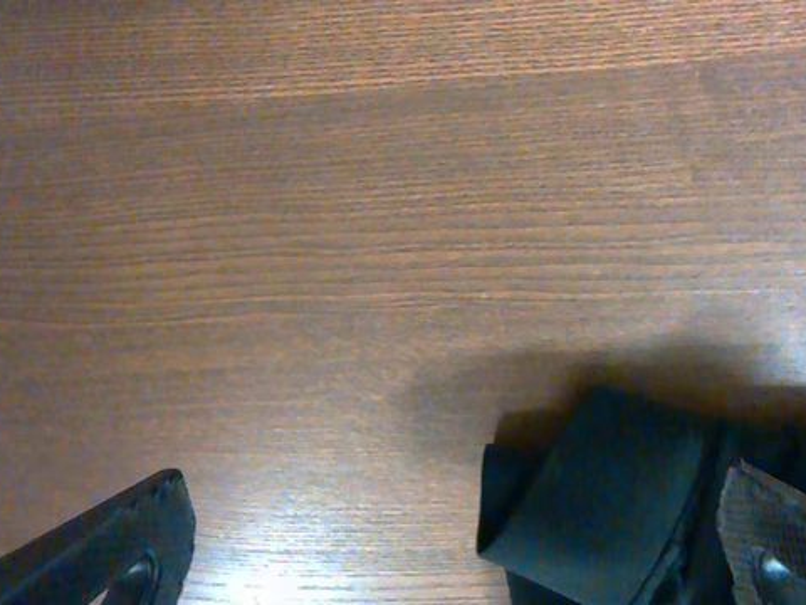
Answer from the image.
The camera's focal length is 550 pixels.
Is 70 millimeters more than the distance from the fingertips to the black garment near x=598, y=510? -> No.
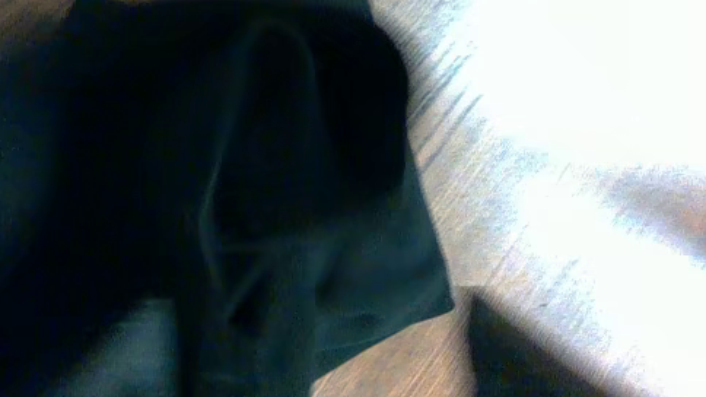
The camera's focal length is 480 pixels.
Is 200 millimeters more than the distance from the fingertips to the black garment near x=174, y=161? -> Yes.
